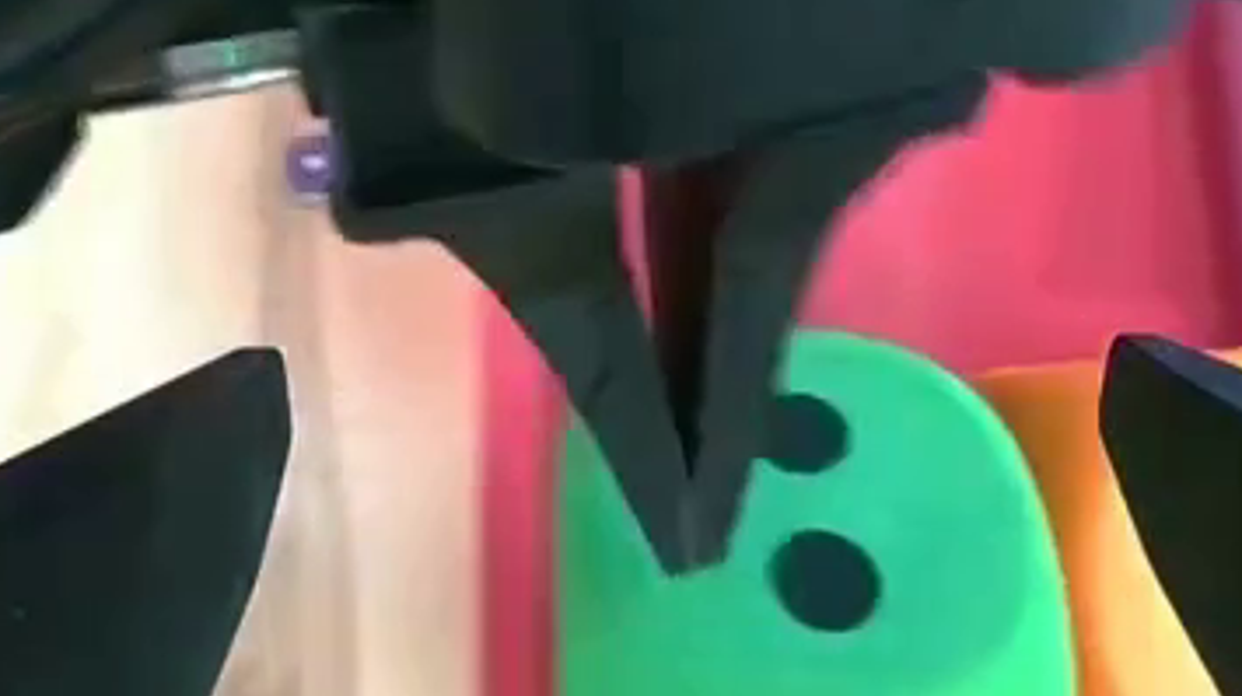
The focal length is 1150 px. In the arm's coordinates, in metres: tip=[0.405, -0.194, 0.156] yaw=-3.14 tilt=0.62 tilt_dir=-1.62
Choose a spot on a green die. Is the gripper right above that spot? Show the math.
Green die: pixel (813, 690)
Going straight down, the gripper lands at: (691, 438)
Error right in the picture ≈ 0.022 m
Error up in the picture ≈ -0.035 m
Picture right, in the arm's axes = (cos(yaw), sin(yaw)) = (cos(-3.14), sin(-3.14)) = (-1.000, -0.002)
Picture up, in the arm's axes = (-sin(yaw), cos(yaw)) = (0.002, -1.000)
Move = error right · picture right + error up · picture up = 0.022 · (-1.000, -0.002) + (-0.035) · (0.002, -1.000) = (-0.022, 0.035) m
Goal = tip + move = (0.405, -0.194) + (-0.022, 0.035) = (0.383, -0.159) m
Distance to move = √((-0.022)² + 0.035²) = 0.041 m
Lined up (within 0.02 m)? 0.041 ≥ 0.02, so no
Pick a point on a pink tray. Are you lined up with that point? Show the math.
Pink tray: pixel (1187, 201)
Going straight down, the gripper lands at: (691, 438)
Error right in the picture ≈ 0.139 m
Error up in the picture ≈ 0.068 m
Picture right, in the arm's axes = (cos(yaw), sin(yaw)) = (cos(-3.14), sin(-3.14)) = (-1.000, -0.002)
Picture up, in the arm's axes = (-sin(yaw), cos(yaw)) = (0.002, -1.000)
Move = error right · picture right + error up · picture up = 0.139 · (-1.000, -0.002) + 0.068 · (0.002, -1.000) = (-0.139, -0.068) m
Goal = tip + move = (0.405, -0.194) + (-0.139, -0.068) = (0.266, -0.262) m
Distance to move = √((-0.139)² + (-0.068)²) = 0.155 m
Lined up (within 0.02 m)? 0.155 ≥ 0.02, so no
